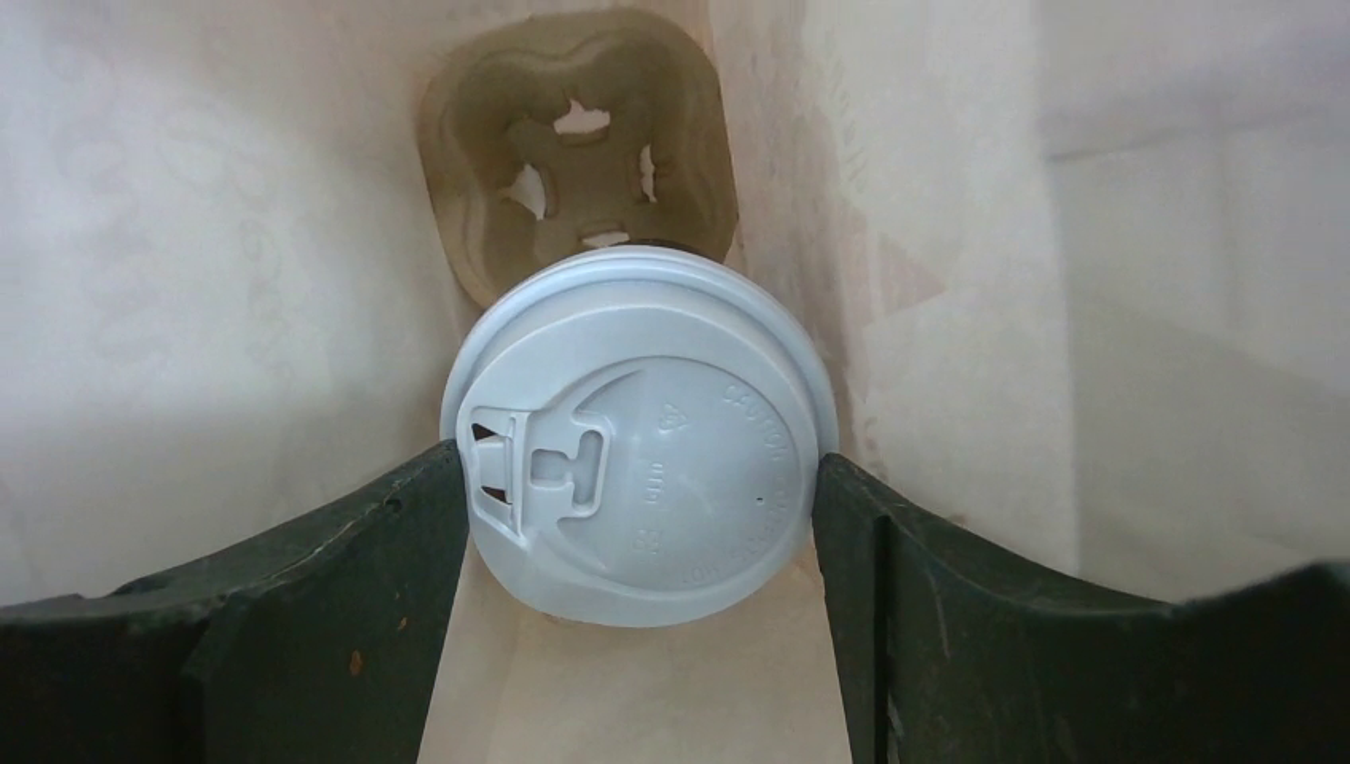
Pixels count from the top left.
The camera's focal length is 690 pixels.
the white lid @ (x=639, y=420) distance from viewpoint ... 13.5 centimetres
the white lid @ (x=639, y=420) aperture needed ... 7.7 centimetres
